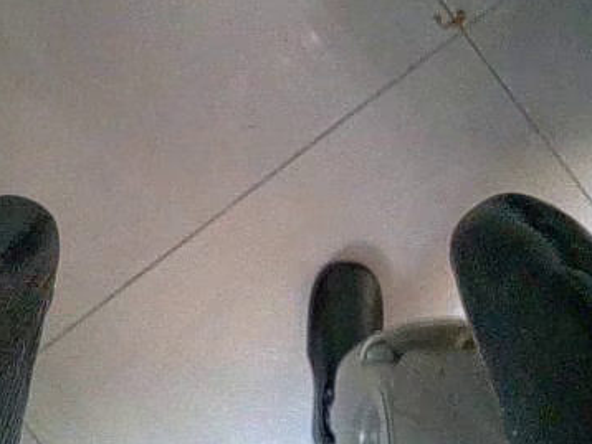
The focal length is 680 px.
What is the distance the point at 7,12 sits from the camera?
1.973 ft

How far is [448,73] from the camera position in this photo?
0.64 meters

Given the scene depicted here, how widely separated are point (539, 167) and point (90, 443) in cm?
49.2

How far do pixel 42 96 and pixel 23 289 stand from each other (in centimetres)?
57.8

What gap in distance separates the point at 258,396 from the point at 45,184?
0.927 feet

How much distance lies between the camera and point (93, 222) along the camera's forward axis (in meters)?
0.61

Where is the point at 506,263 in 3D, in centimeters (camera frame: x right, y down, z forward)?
(2.8, 0.5, 9.3)

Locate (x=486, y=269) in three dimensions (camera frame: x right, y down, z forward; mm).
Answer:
(27, 7, 99)

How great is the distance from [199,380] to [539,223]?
57.0cm

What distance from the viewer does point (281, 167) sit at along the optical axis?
0.63 metres

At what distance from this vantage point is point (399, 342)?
381 mm

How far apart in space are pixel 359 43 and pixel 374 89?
0.143ft

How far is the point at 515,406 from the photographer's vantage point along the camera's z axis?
9.1 cm

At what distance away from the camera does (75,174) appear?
609mm

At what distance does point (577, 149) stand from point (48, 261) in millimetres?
636

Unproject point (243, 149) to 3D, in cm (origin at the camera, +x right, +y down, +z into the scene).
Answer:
(-4.9, -6.7, 61.8)

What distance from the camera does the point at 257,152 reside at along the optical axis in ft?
2.03

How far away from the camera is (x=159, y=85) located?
24.08 inches
